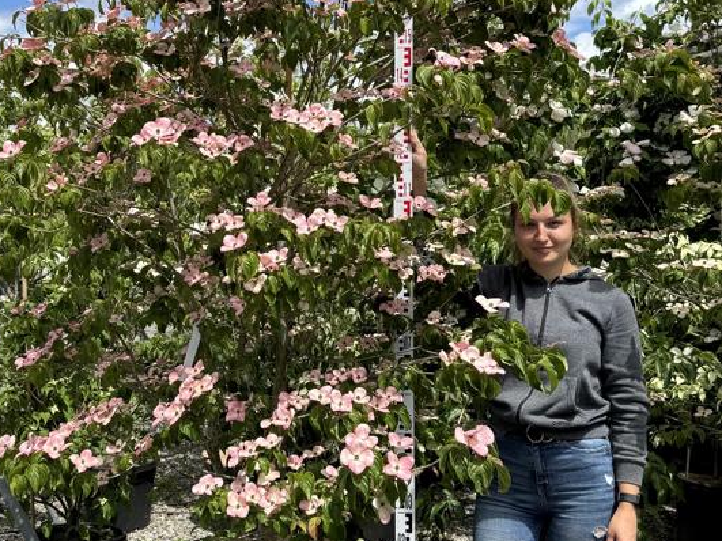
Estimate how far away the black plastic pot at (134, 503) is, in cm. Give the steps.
Edge pixels: (145, 464), (129, 534)
Real size ≈ 39.5 cm
Size in pixels = √((145 − 129)² + (534 − 464)²) = 72 px
Focal length ≈ 950 px
Depth = focal length × real size / size in pixels = 950 × 39.5 / 72 = 521.2 cm
